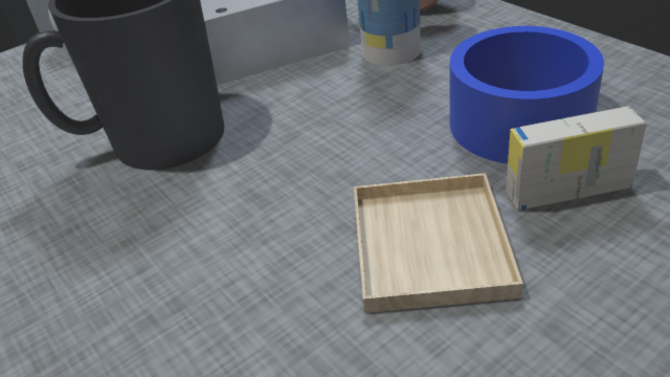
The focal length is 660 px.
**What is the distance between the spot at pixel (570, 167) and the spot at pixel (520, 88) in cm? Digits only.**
12.2

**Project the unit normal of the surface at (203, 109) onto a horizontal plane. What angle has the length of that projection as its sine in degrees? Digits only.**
87

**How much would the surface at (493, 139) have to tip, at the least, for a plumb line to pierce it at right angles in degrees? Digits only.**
90

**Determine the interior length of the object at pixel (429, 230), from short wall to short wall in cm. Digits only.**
8.5

